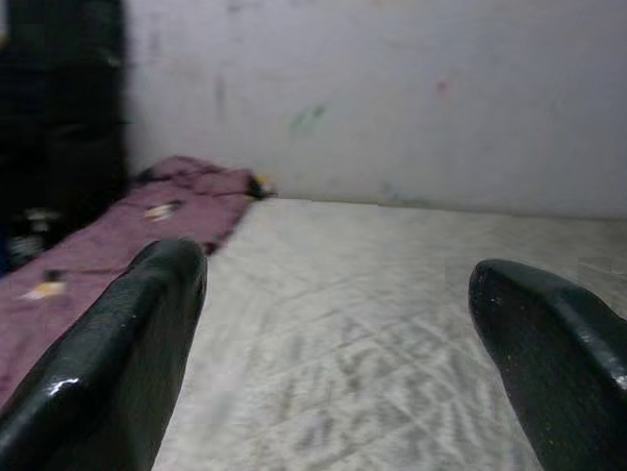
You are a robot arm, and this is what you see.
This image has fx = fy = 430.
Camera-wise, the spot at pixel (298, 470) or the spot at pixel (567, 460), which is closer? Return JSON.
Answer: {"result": "spot at pixel (567, 460)"}
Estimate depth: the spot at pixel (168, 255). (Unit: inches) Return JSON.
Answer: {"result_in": 3.4}
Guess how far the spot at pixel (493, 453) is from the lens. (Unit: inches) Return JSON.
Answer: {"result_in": 22.1}
